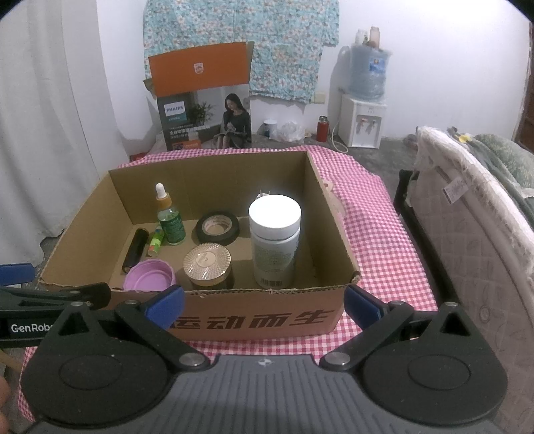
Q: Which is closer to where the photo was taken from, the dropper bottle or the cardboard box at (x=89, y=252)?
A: the cardboard box
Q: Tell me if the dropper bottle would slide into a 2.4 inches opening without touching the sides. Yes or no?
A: yes
